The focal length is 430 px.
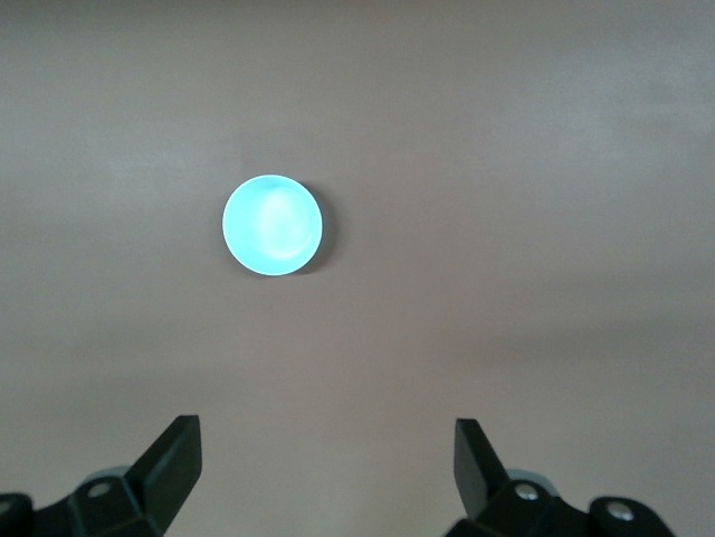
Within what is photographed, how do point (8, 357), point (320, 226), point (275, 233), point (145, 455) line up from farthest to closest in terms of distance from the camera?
point (8, 357)
point (275, 233)
point (320, 226)
point (145, 455)

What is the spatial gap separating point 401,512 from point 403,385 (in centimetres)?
19.7

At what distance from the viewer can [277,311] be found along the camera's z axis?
58.0 centimetres

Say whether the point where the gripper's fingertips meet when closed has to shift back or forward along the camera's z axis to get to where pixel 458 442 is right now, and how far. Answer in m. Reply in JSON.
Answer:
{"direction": "back", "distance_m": 0.023}

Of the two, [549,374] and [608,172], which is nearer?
[608,172]

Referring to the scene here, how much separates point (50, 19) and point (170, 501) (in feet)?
2.12

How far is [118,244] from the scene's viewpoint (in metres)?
0.57

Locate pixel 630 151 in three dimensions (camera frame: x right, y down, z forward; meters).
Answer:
(0.332, -0.146, 0.526)

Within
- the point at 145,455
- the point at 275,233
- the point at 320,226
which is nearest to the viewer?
the point at 145,455

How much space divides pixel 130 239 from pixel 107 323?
0.407 feet

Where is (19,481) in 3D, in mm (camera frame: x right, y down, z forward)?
(-508, 315, 641)

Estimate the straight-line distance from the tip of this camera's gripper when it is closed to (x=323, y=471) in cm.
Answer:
50.8

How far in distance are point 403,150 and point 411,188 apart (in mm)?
48

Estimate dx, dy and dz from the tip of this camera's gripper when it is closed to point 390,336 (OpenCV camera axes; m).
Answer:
(0.051, 0.028, 0.415)

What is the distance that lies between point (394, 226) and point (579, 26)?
32.0 cm

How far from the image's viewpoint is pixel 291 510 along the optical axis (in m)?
0.63

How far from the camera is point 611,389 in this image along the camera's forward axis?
0.58 m

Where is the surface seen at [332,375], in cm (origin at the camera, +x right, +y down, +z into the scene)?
(-3.8, 14.3, 59.1)

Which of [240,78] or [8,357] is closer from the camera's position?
[240,78]

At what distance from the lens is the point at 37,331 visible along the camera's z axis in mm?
600

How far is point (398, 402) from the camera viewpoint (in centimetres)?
59.3

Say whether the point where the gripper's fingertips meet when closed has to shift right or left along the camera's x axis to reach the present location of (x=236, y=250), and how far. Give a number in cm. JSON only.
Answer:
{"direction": "left", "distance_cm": 14.3}

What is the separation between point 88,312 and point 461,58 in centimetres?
59.3

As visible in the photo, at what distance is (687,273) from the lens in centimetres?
54.7

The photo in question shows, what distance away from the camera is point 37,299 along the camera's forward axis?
59.3 cm

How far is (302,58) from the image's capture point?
527 mm

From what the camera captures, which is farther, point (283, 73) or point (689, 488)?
point (689, 488)
